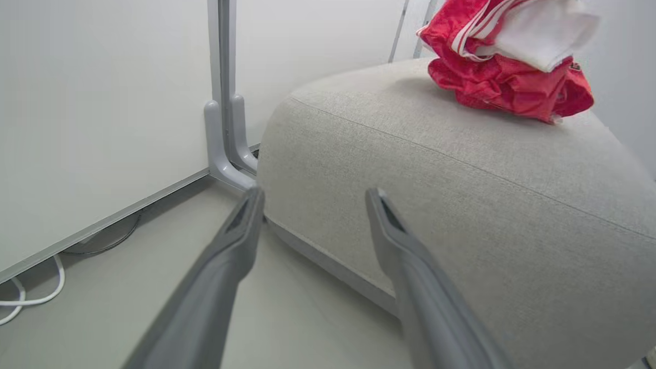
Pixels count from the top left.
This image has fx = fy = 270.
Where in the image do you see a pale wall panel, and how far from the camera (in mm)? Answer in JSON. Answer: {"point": [80, 95], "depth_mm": 365}
